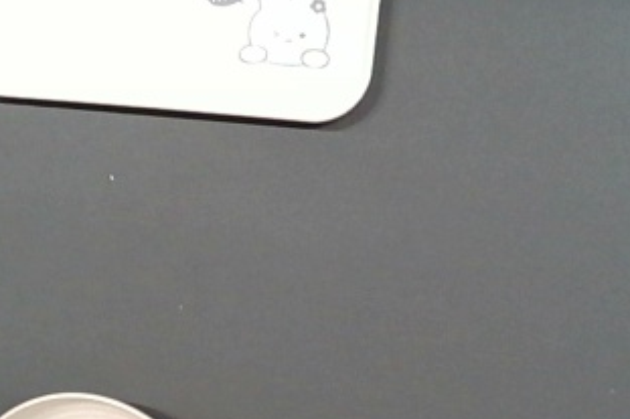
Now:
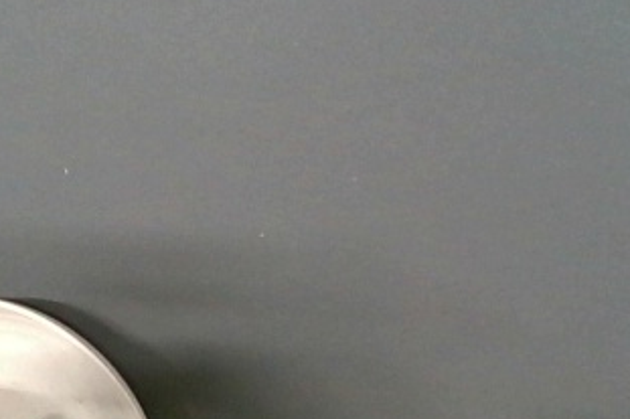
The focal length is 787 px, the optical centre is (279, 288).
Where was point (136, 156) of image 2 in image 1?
[238, 303]
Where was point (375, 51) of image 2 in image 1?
[427, 250]
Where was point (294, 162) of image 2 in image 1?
[359, 321]
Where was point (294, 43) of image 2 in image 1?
[370, 237]
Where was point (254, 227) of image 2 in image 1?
[321, 366]
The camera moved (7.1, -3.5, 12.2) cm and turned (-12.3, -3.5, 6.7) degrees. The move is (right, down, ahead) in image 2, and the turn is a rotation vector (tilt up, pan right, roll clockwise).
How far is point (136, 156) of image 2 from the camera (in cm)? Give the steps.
In image 1: (238, 303)
Lens distortion: small
Without the rotation = (238, 303) rotated by (12.3, 3.5, -6.7) degrees = (278, 134)
Parallax in x = 278 − 136 = 142 px
Pixels from centre = 278 − 279 = -1 px
Depth = (focal length × move right − pixels from centre × move ahead) / parallax = (787 × 7.1 − (-1) × 12.2) / 142 = (5587.7 − (-12.2)) / 142 = 5599.9 / 142 = 39.4 cm
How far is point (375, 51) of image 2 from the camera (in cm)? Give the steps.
In image 1: (427, 250)
Lens distortion: small
Without the rotation = (427, 250) rotated by (12.3, 3.5, -6.7) degrees = (468, 54)
Parallax in x = 468 − 375 = 93 px
Pixels from centre = 468 − 279 = 189 px
Depth = (focal length × move right − pixels from centre × move ahead) / parallax = (787 × 7.1 − 189 × 12.2) / 93 = (5587.7 − 2305.8) / 93 = 3281.9 / 93 = 35.3 cm
